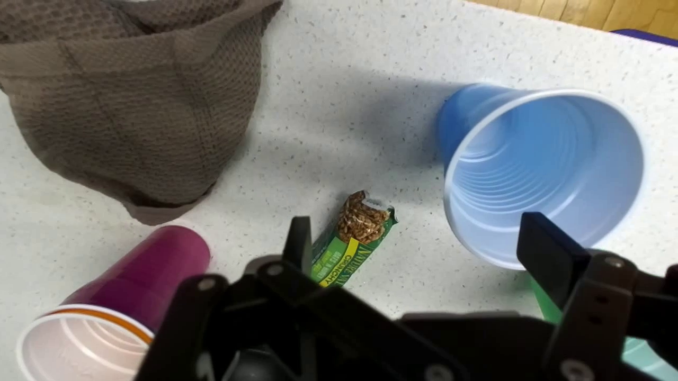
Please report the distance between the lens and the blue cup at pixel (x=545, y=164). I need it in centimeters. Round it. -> 24 centimeters
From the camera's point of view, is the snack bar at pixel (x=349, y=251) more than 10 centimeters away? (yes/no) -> Yes
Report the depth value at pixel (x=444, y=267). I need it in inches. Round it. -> 14 inches
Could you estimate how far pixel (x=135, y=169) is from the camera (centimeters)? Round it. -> 27 centimeters
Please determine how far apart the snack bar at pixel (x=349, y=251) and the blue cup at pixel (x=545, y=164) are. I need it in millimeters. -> 158 millimeters
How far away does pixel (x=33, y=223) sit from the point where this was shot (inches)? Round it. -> 14 inches
